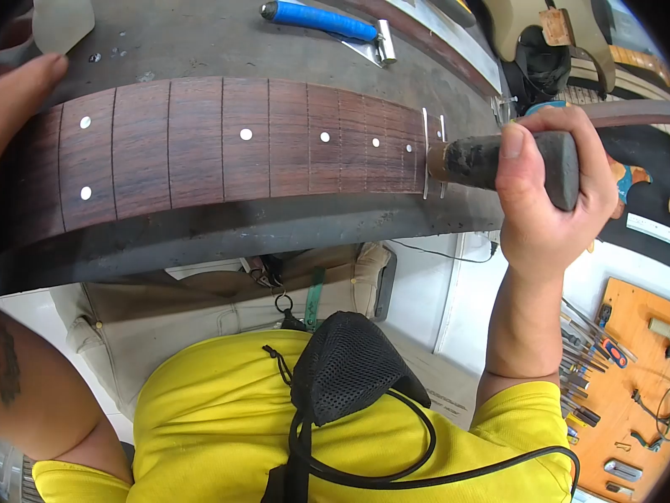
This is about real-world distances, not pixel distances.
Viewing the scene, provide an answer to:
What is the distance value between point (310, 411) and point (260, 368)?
3.67 inches

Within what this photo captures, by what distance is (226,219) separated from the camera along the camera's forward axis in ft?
0.43

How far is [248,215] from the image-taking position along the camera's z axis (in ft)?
0.45

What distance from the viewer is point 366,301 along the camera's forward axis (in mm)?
478

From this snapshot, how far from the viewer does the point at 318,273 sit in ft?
1.37

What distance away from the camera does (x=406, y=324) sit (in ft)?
3.16

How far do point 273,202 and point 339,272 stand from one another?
31.1 centimetres

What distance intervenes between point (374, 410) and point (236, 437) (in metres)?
0.13

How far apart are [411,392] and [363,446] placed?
13.1cm

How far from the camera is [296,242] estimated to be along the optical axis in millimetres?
161

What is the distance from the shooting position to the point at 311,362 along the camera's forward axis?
21.9 cm

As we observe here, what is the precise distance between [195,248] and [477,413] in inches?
13.55

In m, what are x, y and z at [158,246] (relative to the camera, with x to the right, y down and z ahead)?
(-0.091, -0.004, 0.111)

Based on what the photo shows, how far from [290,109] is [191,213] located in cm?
7.2

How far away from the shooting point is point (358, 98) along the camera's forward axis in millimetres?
129

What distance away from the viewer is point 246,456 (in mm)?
136

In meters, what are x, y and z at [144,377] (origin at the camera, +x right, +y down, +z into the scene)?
(-0.259, 0.168, 0.248)

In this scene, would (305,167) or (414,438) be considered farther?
(414,438)

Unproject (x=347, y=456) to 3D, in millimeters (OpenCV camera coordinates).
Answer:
(12, 156, 151)
